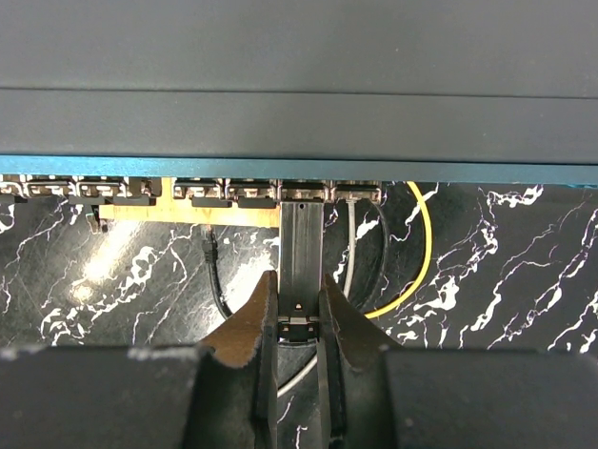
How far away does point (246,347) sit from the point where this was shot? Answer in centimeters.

7.6 centimeters.

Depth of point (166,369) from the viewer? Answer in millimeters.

Roughly 33 millimeters.

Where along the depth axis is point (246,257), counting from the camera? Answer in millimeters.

418 millimeters from the camera.

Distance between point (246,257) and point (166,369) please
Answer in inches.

It's about 15.3 inches.

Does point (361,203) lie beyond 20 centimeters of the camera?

Yes

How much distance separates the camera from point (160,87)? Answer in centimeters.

The camera is 9.1 centimeters from point (160,87).

